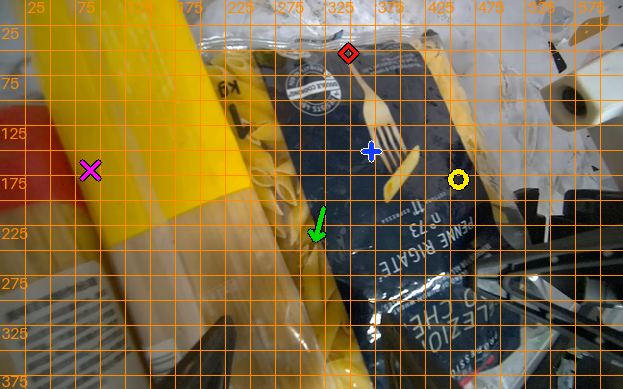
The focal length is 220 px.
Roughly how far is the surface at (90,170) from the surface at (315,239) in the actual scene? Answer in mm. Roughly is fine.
105 millimeters
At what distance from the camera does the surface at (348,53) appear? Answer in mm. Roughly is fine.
About 133 millimeters.
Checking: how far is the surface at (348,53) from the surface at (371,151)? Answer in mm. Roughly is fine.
60 millimeters
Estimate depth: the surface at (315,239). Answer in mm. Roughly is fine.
Its depth is about 112 millimeters.
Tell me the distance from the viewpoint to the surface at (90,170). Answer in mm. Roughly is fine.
I'd estimate 95 millimeters.
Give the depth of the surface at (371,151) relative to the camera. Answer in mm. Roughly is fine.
Somewhere near 124 millimeters.
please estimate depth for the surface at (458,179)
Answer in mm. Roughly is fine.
Around 138 millimeters.
